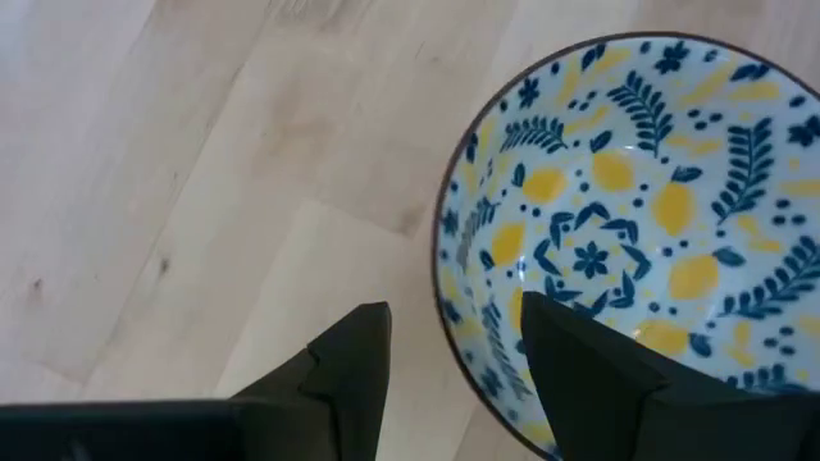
Operator: hmm, the patterned bowl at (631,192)... left of my hand or right?
Robot: right
Operator: How much farther forward along the gripper's axis is the patterned bowl than the fingertips?
Robot: 1.7in
Operator: Robot, how far up or down in your own frame do you need to shift to line up with the patterned bowl?
Robot: 0.8in up
